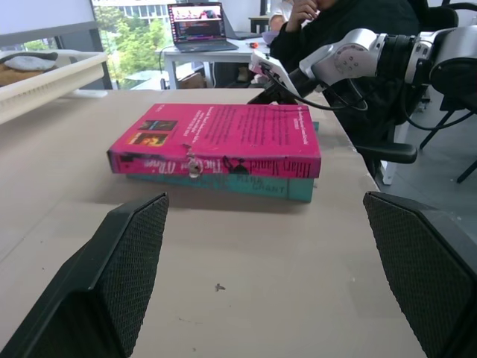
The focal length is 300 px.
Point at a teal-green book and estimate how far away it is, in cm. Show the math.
Location: (246, 186)
Opposite edges: (129, 174), (312, 191)
Size in the image = sqrt((312 - 129)**2 + (191 - 174)**2) = 184 px
Real size ~ 22.1 cm
Depth = focal length * real size / size in the image = 300 * 22.1 / 184 = 36.0 cm
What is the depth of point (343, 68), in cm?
42.3
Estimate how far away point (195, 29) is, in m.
1.384
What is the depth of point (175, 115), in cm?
40.9
